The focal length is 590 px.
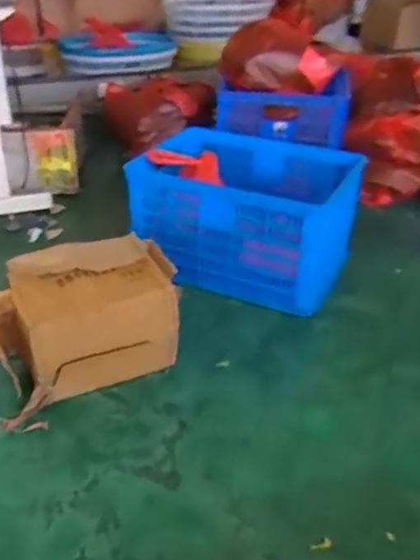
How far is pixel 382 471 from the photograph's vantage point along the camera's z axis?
4.041ft

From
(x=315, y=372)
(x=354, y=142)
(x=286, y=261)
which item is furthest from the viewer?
(x=354, y=142)

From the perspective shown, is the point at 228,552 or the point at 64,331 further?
the point at 64,331

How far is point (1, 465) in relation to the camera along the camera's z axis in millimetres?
1161

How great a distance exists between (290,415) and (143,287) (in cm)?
44.9

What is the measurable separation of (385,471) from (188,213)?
813mm

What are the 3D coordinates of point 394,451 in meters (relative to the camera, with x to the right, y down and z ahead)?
(0.390, 0.364, 1.277)

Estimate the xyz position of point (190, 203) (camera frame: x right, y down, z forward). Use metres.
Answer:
(-0.054, -0.210, 1.609)

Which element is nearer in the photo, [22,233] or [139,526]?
[139,526]

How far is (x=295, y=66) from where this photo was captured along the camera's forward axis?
2337 millimetres

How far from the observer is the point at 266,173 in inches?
76.38

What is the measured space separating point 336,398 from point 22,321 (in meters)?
0.75

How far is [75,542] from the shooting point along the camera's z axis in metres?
1.03

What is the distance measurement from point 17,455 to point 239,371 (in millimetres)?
554

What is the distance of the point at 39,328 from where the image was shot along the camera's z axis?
1258 millimetres

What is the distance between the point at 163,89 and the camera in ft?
8.39

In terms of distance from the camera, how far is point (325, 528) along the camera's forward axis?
1113 mm

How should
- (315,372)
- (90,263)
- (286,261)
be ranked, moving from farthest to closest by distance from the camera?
(286,261)
(315,372)
(90,263)

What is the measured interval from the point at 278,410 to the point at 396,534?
0.36 metres

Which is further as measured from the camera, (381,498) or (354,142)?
(354,142)

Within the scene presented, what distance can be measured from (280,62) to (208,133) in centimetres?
58.0

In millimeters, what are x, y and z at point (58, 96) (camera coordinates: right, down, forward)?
(-714, -863, 2729)

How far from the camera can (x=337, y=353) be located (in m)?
1.53
